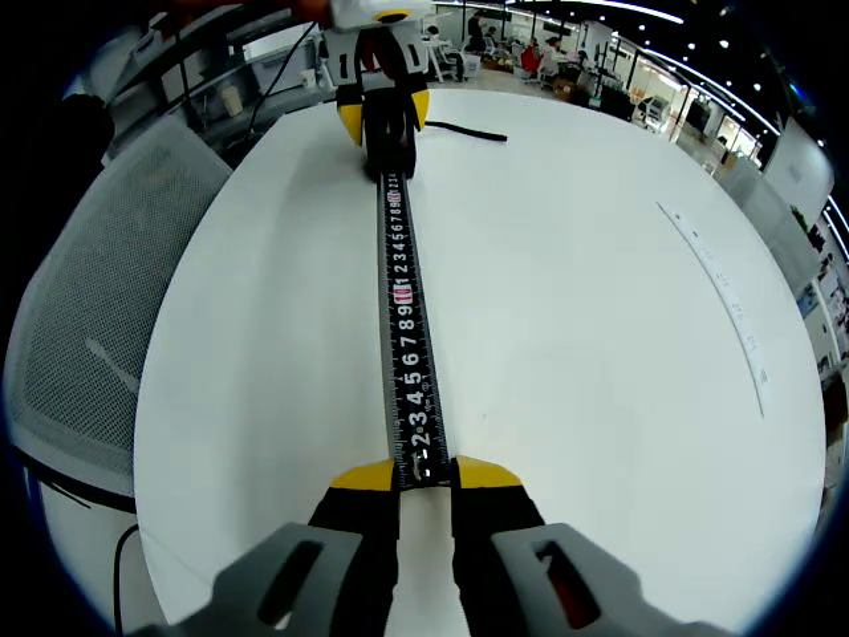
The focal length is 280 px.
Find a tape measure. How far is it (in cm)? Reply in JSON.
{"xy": [411, 390], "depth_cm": 13.2}
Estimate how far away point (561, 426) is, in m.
0.134
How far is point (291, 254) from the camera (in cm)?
19.5
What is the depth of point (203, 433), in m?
0.127
